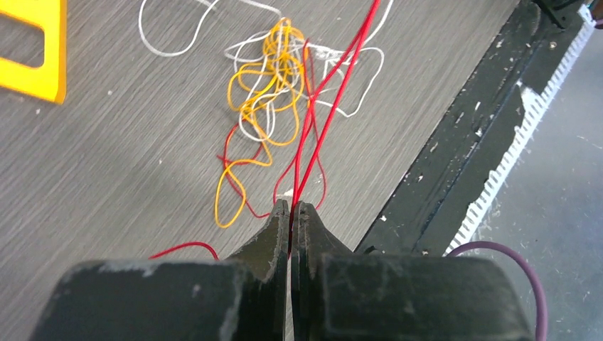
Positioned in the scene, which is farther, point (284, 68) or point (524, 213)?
point (524, 213)

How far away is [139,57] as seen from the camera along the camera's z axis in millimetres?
276

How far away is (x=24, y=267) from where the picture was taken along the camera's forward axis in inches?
9.88

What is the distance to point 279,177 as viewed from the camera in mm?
316

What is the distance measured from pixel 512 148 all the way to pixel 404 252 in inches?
8.32

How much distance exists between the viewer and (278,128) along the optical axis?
0.32 meters

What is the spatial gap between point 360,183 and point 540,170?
28.0 centimetres

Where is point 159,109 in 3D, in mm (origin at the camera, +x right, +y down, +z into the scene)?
(-130, -57, 282)

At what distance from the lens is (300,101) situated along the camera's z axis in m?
0.32

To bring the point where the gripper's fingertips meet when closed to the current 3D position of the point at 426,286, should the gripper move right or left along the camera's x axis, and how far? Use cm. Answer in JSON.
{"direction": "right", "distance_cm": 1.6}

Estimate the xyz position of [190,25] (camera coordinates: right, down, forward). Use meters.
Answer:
(-0.105, -0.138, 0.289)

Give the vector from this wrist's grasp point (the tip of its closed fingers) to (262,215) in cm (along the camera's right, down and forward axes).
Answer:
(-3.7, 2.7, 16.2)

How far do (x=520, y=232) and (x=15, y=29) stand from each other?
1.941ft

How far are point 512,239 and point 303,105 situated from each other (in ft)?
1.10

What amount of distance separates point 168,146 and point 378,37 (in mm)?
257

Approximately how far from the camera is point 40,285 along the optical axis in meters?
0.25

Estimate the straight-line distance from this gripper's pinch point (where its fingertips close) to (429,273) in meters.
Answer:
0.12

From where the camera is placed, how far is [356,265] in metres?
0.03

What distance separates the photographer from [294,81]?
1.050 feet

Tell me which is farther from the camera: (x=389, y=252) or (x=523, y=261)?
(x=523, y=261)

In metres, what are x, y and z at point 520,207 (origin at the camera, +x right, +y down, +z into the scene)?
(0.299, 0.050, 0.415)

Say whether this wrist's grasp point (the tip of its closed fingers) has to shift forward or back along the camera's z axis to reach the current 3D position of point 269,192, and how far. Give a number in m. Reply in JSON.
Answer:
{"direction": "forward", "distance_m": 0.164}

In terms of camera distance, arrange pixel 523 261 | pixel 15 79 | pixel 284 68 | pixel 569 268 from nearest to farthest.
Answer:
pixel 15 79 < pixel 284 68 < pixel 523 261 < pixel 569 268

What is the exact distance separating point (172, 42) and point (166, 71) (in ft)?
0.09

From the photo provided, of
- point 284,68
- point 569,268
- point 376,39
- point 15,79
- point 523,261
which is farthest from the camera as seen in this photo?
point 569,268

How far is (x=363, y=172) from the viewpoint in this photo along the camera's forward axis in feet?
1.14

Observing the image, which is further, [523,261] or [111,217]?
[523,261]
